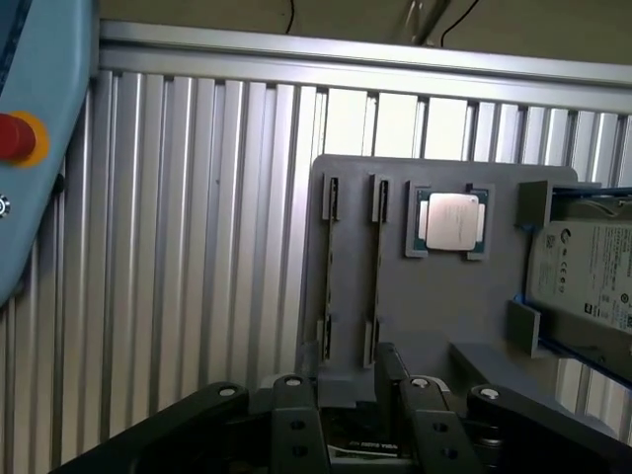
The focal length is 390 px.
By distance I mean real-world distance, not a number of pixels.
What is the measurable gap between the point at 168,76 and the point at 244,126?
0.234 ft

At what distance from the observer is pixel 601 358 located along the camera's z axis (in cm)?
22.4

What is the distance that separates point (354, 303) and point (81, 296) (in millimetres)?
221

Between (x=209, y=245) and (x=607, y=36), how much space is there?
4.508 feet

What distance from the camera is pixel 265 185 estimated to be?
1.017ft

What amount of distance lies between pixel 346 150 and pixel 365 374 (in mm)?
179

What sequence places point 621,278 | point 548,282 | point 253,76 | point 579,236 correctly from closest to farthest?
point 621,278 → point 579,236 → point 548,282 → point 253,76

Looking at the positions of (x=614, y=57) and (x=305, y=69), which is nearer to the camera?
(x=305, y=69)

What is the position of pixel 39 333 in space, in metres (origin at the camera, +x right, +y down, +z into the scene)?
(-0.227, 0.075, 0.316)

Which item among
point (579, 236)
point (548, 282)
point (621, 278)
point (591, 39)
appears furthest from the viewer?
point (591, 39)

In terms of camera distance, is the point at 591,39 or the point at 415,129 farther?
the point at 591,39

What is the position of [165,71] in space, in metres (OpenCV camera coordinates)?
(-0.117, -0.132, 0.300)

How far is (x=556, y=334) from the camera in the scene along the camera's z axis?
264 millimetres

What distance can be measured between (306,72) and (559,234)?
219mm

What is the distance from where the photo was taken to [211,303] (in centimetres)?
31.5

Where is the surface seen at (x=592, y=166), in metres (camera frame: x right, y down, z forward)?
(0.223, -0.061, 0.310)

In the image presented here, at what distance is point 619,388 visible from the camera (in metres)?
0.324

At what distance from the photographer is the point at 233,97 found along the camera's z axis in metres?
0.303

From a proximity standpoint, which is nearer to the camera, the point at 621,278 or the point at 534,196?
the point at 621,278

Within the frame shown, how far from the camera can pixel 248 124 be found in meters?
0.305

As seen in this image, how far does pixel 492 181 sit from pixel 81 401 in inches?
14.87

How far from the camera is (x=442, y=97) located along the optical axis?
1.002 ft

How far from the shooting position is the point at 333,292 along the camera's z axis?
0.307 meters
